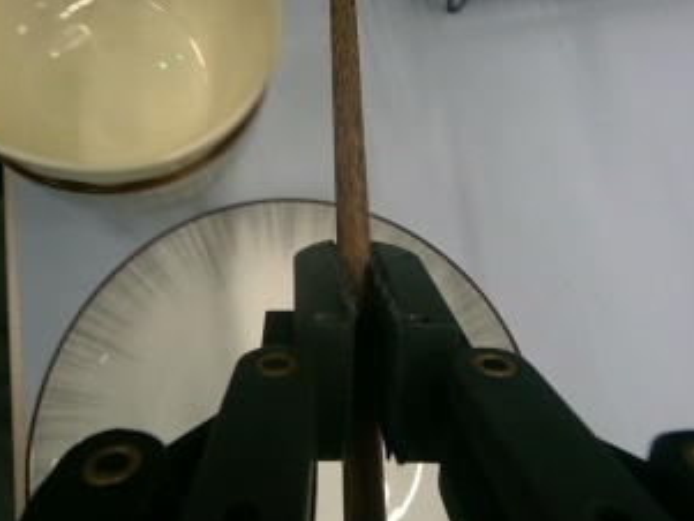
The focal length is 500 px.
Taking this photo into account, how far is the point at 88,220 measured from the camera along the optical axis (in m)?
0.225

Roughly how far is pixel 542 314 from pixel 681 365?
7.0cm

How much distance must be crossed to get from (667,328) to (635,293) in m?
0.021

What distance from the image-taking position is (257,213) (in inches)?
7.87

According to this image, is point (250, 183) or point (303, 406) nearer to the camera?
point (303, 406)

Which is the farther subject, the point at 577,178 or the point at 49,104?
the point at 577,178

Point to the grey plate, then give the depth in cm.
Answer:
[169, 351], 20.1 cm

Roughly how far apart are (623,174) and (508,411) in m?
0.258

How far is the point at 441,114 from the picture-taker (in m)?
0.272

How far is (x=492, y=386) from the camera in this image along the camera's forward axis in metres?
0.068

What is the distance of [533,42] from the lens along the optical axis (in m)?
0.296

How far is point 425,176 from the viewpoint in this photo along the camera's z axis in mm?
260

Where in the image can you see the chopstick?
[347, 118]

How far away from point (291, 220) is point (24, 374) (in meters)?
0.132

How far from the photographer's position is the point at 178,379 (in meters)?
0.200

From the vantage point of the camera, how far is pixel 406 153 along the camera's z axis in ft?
0.859

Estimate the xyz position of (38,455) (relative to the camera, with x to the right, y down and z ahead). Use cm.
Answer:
(-10.6, 6.7, 16.4)

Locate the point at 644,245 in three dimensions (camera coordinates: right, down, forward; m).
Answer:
(0.151, -0.008, 0.267)

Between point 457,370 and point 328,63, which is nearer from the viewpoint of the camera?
point 457,370
